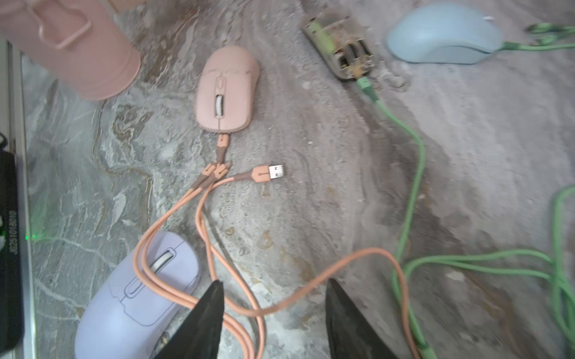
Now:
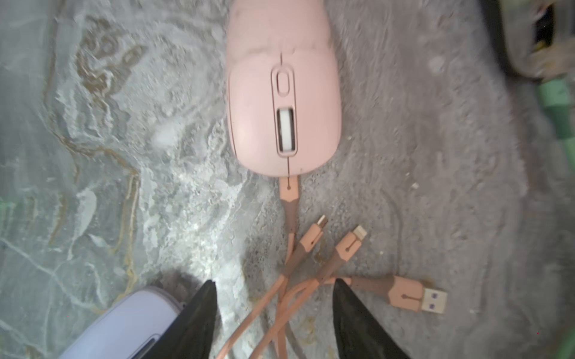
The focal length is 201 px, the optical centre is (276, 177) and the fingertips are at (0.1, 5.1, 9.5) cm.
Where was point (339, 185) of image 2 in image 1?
[269, 152]
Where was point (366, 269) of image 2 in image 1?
[294, 193]
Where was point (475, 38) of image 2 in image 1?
[322, 70]
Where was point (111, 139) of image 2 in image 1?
[134, 162]
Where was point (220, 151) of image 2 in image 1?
[199, 152]
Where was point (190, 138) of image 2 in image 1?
[181, 150]
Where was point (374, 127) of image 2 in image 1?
[282, 120]
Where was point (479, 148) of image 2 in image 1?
[338, 116]
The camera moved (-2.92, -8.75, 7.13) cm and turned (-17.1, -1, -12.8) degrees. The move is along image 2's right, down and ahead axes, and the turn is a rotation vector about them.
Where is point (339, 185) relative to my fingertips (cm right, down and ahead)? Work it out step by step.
In image 1: (269, 152)
Lens distortion: small
Corrected for the turn = (269, 152) rotated by (17.1, 1, 12.8) degrees = (285, 87)
Disparity in y = 87 - 185 = -98 px
Pixels from centre = 87 - 177 = -90 px
Depth = (focal length * move down - pixels from centre * move ahead) / disparity = (201 * (-8.75) - (-90) * 7.13) / (-98) = (-1758.75 - (-641.7)) / (-98) = -1117.05 / (-98) = 11.4 cm
Right of the camera = (x - centre x) * depth / focal length = (339 - 276) * 11.4 / 201 = 3.6 cm
Down from the camera = (y - centre y) * depth / focal length = (185 - 177) * 11.4 / 201 = 0.5 cm
From the fingertips = (right, down, depth) - fingertips = (3.6, 0.5, 11.4) - (0.1, 5.1, 9.5) = (3.5, -4.6, 1.9) cm
Between the fingers? no
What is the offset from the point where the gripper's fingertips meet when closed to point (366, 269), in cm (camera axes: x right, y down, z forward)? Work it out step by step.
In image 1: (294, 193)
Lens distortion: small
Corrected for the turn = (294, 193) rotated by (17.1, 1, 12.8) degrees = (301, 137)
Disparity in y = 137 - 269 = -132 px
Pixels from centre = 137 - 177 = -40 px
Depth = (focal length * move down - pixels from centre * move ahead) / disparity = (201 * (-8.75) - (-40) * 7.13) / (-132) = (-1758.75 - (-285.2)) / (-132) = -1473.55 / (-132) = 11.2 cm
Right of the camera ≈ 5.1 cm
Down from the camera ≈ 4.8 cm
From the fingertips = (right, down, depth) - fingertips = (5.1, 4.8, 11.2) - (0.1, 5.1, 9.5) = (5.0, -0.3, 1.7) cm
Between the fingers? no
